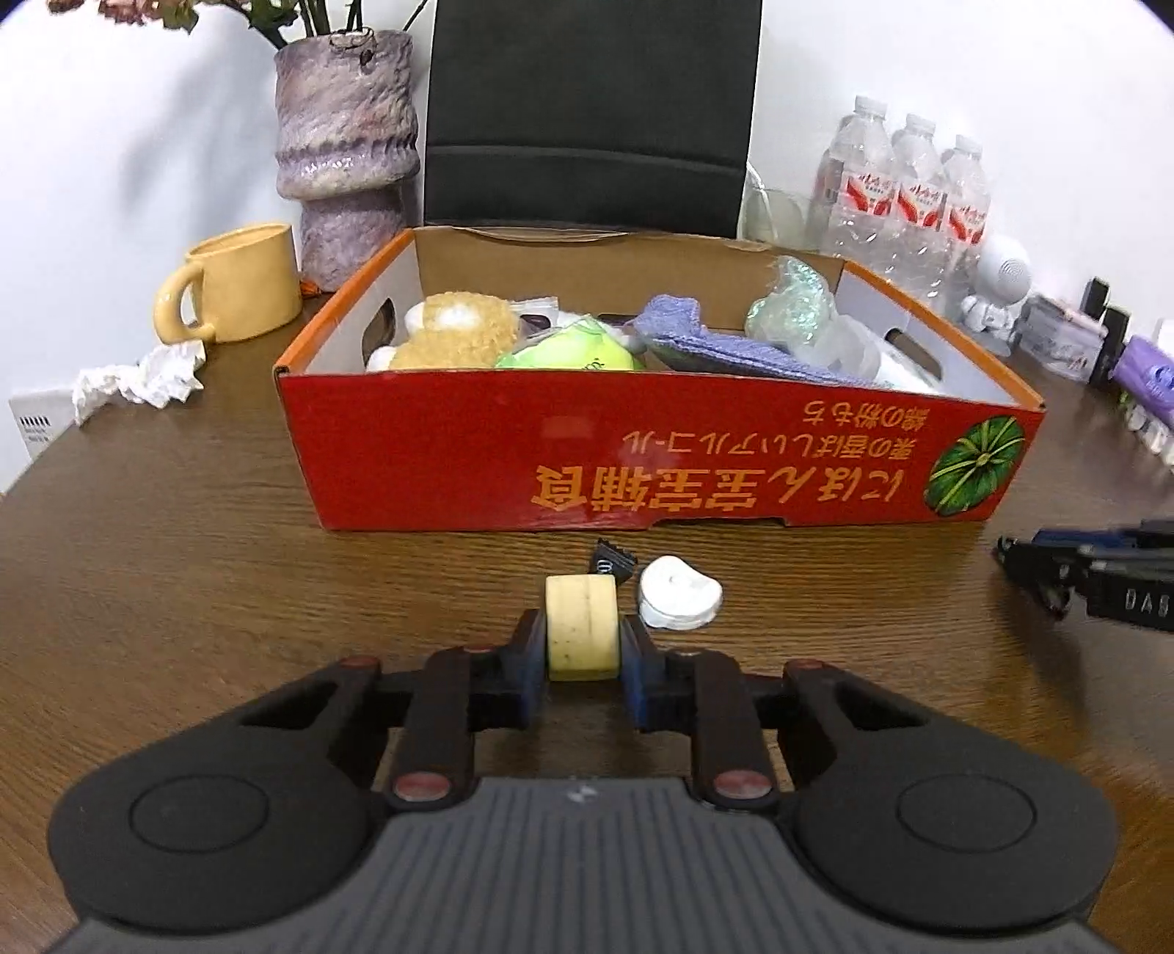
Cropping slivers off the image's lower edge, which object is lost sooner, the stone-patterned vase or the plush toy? the plush toy
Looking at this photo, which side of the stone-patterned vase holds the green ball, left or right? right
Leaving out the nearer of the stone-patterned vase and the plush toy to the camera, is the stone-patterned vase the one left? yes
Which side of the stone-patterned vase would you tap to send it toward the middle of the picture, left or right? left
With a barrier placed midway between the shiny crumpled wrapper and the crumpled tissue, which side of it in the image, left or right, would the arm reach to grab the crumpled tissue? left
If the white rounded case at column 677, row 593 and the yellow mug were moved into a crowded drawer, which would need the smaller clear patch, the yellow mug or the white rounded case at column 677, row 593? the white rounded case
